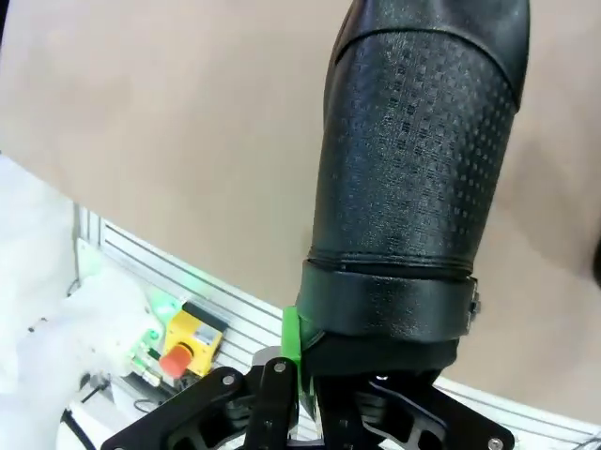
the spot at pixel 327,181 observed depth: 10.4 centimetres.
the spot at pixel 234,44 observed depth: 20.5 centimetres.
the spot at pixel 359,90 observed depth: 9.1 centimetres.
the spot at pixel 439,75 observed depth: 8.1 centimetres.
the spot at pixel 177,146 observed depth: 24.6 centimetres.
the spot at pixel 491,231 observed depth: 19.9 centimetres.
